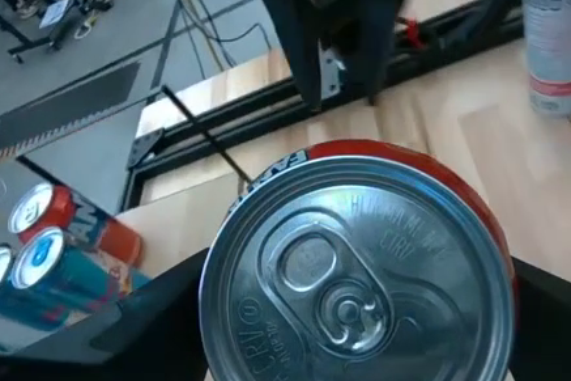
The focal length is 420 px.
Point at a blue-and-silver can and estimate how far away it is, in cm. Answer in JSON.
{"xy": [65, 270], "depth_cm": 32.6}
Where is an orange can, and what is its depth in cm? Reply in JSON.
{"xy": [51, 204], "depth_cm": 39.4}
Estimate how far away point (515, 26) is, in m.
0.474
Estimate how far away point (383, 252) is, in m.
0.078
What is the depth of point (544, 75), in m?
0.374
